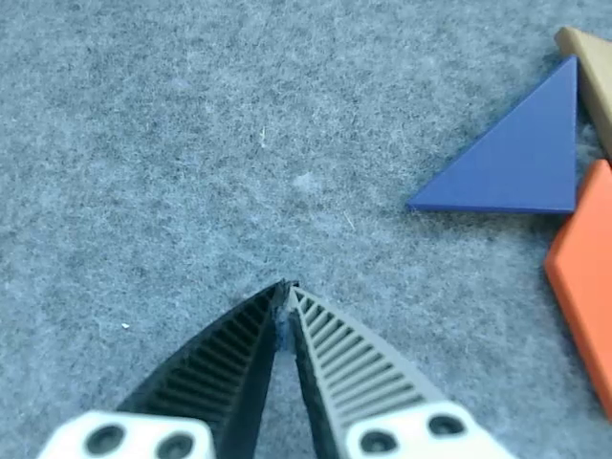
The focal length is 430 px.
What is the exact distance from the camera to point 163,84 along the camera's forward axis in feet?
0.527

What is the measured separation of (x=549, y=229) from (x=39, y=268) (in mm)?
174

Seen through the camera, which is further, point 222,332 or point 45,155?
point 45,155

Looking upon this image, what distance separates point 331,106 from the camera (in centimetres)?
14.7

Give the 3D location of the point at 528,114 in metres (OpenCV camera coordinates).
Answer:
(0.065, -0.034, 0.127)

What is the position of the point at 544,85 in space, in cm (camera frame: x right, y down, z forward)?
(7.0, -4.2, 12.7)

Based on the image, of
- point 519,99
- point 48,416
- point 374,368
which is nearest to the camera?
point 374,368

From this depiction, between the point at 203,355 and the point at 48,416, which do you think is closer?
the point at 203,355

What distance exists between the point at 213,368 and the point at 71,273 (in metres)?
0.090

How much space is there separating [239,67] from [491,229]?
0.336 feet

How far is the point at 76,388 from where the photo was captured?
15.0 cm

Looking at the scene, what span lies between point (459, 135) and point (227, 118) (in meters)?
0.079

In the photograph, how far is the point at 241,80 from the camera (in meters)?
0.155

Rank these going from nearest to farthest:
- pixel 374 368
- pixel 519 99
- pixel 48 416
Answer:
pixel 374 368, pixel 519 99, pixel 48 416

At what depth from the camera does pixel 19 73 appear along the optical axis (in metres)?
0.173

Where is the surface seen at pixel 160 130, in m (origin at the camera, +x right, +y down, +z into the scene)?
(-0.053, -0.036, 0.158)

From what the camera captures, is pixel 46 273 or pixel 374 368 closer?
pixel 374 368

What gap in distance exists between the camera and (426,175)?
0.459 feet

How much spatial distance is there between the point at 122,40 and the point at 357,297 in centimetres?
13.2

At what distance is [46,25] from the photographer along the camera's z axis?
0.174 m

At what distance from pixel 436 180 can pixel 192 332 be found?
0.303 feet

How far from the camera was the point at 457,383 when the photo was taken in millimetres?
128

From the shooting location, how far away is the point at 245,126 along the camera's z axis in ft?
0.496
